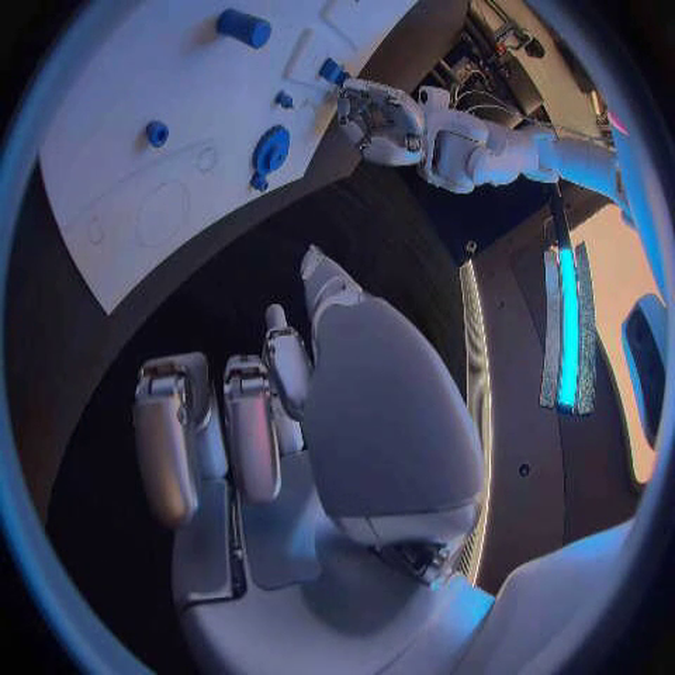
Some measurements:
Give me the depth of the spot at column 183, row 187. Measure in cm.

13.3

